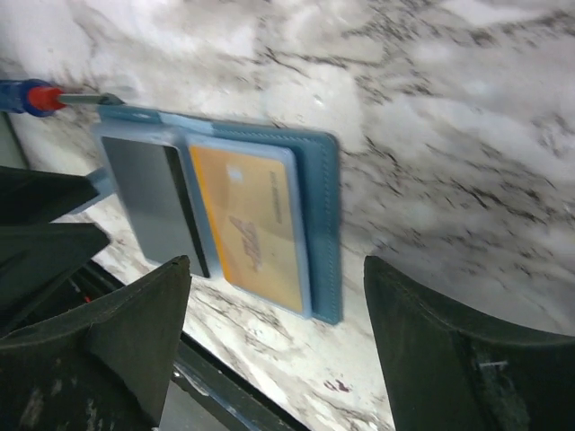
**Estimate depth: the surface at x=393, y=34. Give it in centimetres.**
10.0 centimetres

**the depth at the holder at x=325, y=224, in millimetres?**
152 millimetres

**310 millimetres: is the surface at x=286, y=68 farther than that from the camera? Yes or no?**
no

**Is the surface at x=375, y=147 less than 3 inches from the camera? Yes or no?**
no

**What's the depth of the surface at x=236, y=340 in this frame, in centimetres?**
27.5 centimetres

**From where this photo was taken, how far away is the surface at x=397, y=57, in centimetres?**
10.3 centimetres

